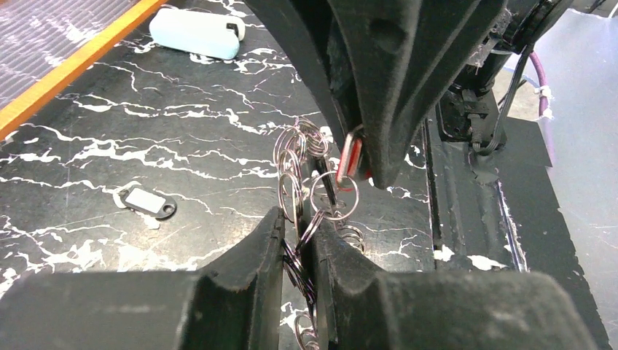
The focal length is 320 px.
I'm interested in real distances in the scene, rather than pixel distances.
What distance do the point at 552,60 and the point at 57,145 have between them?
0.608 metres

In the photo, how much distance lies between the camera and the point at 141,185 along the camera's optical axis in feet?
0.899

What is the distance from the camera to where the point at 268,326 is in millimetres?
74

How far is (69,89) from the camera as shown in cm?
33.3

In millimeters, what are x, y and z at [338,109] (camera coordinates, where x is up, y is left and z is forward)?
(22, -11, 100)

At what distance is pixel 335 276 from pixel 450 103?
0.343 m

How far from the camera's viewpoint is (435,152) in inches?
12.81

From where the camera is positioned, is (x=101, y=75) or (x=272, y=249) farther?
(x=101, y=75)

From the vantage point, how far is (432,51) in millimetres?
94

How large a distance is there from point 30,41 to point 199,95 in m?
0.217

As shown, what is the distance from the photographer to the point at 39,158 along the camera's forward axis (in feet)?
0.929

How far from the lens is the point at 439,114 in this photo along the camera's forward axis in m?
0.347

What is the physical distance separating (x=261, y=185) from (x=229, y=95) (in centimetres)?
12.1

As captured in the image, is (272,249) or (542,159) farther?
(542,159)

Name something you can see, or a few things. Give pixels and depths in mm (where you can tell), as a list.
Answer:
- dark-and-white key (147, 201): 264 mm
- pale clip (197, 33): 360 mm
- keyring (295, 156)

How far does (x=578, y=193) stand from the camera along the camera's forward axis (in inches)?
12.08

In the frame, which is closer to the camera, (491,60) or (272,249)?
(272,249)

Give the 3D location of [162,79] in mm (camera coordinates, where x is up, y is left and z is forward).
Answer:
(111, 157, 351)
